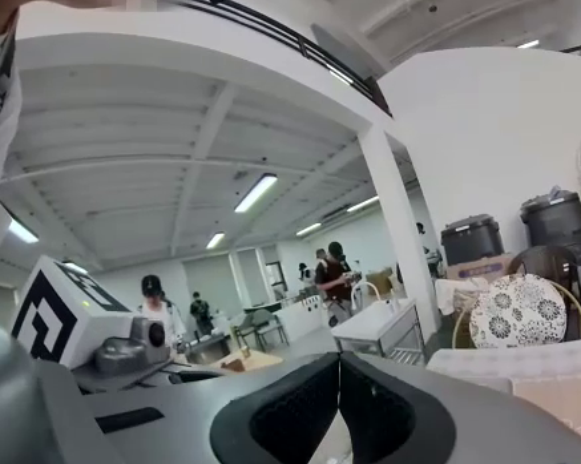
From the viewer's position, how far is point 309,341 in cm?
340.6

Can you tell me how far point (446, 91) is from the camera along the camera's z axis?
6.004ft

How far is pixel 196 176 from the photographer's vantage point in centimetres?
222.3

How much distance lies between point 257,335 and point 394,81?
486.9 centimetres

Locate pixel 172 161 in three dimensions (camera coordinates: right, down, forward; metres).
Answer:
(-1.128, -0.670, 1.825)

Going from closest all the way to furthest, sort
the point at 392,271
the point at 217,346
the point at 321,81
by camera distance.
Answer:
the point at 321,81
the point at 217,346
the point at 392,271

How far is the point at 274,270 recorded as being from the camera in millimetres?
4836

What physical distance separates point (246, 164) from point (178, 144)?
719 mm

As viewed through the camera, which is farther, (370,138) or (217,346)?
(217,346)

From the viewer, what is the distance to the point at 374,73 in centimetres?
362.2

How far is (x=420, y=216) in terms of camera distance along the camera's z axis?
4070 millimetres

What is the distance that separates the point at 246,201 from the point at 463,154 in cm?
290.4

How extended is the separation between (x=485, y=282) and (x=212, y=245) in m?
4.908

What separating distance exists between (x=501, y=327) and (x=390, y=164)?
175.1 cm

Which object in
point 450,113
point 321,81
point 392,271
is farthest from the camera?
point 392,271

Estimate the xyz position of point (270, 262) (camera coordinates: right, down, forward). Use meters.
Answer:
(-0.486, 0.723, 4.830)

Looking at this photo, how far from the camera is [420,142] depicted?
218.7 centimetres

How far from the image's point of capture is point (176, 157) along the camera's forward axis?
6.659ft

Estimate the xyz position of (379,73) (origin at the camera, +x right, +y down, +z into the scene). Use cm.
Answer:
(176.0, -358.7, 362.0)

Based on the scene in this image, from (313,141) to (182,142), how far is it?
1.457 meters

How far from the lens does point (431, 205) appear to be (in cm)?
214.2

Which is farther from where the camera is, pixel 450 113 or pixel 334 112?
pixel 450 113

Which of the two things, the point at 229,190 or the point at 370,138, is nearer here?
the point at 370,138
